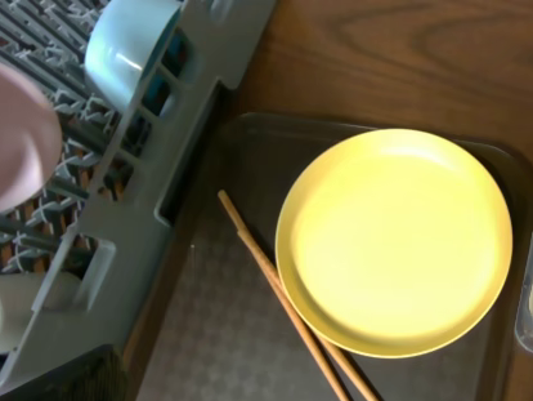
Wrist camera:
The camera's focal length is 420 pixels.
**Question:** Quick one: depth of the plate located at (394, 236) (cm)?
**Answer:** Around 34.8 cm.

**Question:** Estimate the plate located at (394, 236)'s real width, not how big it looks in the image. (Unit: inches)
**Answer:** The plate located at (394, 236): about 7.4 in.

